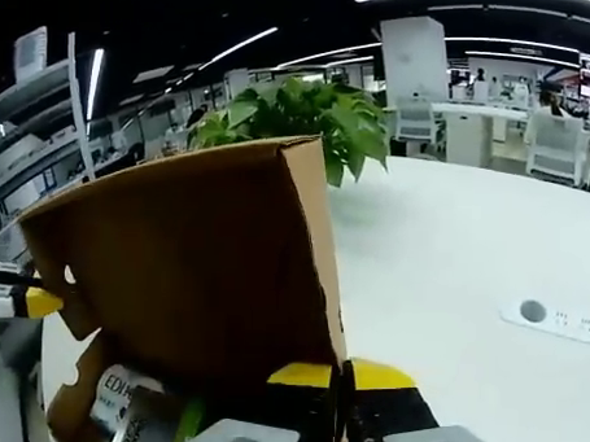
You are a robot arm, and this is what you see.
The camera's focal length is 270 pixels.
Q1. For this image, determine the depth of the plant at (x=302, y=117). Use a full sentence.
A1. The range from the camera to the plant at (x=302, y=117) is 44.7 cm.

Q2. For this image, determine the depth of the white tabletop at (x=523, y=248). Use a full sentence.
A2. The range from the camera to the white tabletop at (x=523, y=248) is 34.7 cm.

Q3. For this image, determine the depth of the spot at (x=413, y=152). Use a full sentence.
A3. The range from the camera to the spot at (x=413, y=152) is 294.3 cm.

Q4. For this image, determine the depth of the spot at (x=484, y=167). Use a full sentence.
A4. The range from the camera to the spot at (x=484, y=167) is 255.6 cm.

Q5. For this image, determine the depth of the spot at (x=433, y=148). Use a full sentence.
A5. The range from the camera to the spot at (x=433, y=148) is 274.4 cm.

